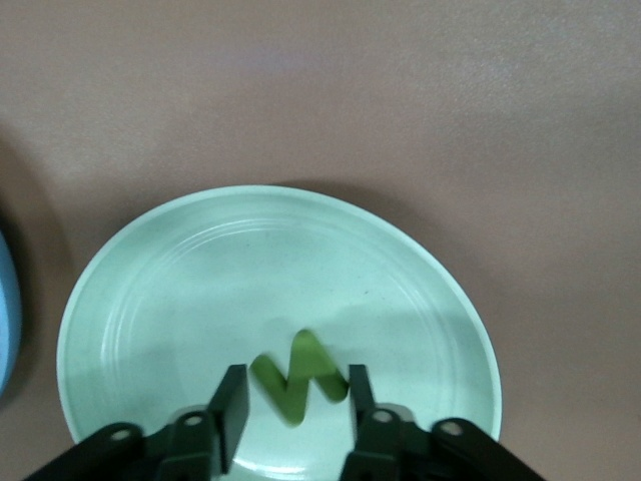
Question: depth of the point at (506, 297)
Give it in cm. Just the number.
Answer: 17.8

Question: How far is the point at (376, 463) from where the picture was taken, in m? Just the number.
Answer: 0.088

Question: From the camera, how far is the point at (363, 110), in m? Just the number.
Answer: 0.165

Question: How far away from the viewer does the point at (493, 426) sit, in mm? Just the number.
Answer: 161

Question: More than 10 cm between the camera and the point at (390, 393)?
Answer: Yes.

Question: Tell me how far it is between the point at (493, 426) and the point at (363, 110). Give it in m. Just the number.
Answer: 0.144

